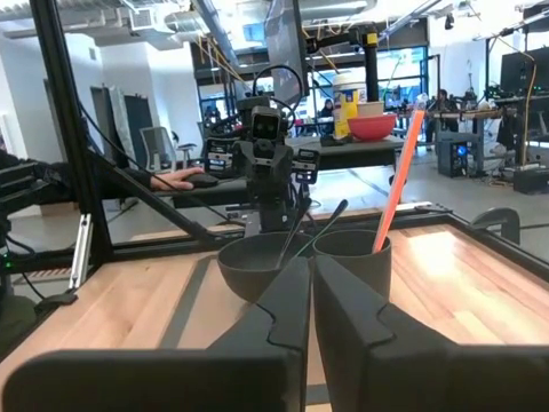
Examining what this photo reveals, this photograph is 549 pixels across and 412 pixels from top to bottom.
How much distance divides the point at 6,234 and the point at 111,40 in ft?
16.408

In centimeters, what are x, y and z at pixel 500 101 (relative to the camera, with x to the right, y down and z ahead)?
(269.6, -124.7, 437.4)

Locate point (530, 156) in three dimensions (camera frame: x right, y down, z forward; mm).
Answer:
(3116, -605, 4458)

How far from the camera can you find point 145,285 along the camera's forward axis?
0.637 metres

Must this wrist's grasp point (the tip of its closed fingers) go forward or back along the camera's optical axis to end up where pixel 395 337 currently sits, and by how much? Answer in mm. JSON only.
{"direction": "back", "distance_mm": 48}

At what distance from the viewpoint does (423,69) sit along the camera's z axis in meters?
5.001

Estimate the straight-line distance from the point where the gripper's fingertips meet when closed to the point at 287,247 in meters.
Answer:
0.474

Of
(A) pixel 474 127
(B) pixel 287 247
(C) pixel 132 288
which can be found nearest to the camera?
(B) pixel 287 247

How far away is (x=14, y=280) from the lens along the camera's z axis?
2.457ft

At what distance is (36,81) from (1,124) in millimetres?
683

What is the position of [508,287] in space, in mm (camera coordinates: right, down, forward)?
(318, 111, 496)

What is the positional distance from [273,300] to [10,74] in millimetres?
5368

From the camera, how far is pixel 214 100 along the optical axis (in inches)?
199.45

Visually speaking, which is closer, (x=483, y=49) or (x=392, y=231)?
(x=392, y=231)

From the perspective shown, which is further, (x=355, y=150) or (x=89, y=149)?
(x=355, y=150)

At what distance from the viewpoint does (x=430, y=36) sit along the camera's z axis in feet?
16.368

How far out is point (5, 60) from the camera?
418.3cm

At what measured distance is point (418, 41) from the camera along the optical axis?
16.499 ft

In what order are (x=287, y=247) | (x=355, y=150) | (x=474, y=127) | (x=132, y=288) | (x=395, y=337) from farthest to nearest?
(x=474, y=127) > (x=355, y=150) > (x=132, y=288) > (x=287, y=247) > (x=395, y=337)

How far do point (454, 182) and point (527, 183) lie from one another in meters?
0.836

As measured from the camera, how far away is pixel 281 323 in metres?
0.066

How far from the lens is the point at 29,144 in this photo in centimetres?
438.5

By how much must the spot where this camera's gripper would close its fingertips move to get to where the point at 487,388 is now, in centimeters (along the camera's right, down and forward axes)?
(0.9, -0.2, -7.4)

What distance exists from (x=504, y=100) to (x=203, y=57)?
150.95 inches

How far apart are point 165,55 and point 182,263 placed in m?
4.974

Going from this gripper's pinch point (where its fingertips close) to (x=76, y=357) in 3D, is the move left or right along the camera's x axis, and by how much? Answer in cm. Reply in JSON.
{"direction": "left", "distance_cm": 3.0}
